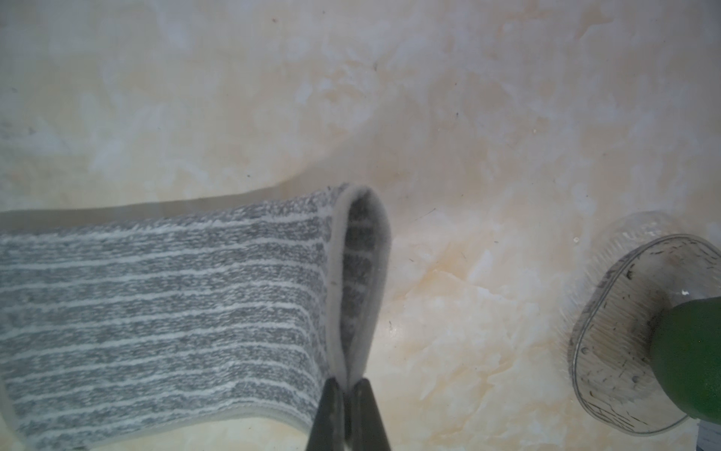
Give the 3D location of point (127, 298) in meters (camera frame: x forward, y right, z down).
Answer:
(0.147, -0.134, 0.035)

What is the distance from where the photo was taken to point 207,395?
0.538 ft

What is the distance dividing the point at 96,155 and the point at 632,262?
36.6 cm

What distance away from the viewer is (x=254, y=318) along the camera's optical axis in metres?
0.16

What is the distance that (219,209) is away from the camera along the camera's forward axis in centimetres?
15.2

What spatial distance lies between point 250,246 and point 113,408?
128 millimetres

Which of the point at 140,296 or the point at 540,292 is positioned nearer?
the point at 140,296

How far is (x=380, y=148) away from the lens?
0.16 m

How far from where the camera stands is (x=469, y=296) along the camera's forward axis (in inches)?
7.22

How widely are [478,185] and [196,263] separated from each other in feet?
0.60

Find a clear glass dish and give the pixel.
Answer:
(624, 339)

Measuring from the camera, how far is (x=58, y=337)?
14.6 cm

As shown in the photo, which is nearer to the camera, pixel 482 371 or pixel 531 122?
pixel 531 122

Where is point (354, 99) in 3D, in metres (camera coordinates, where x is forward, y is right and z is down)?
(0.153, -0.001, -0.076)

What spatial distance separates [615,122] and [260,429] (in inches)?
12.59

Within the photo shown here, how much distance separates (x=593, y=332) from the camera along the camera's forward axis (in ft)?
0.66

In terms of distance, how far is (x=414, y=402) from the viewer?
193 millimetres

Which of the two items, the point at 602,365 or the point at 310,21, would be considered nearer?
the point at 310,21
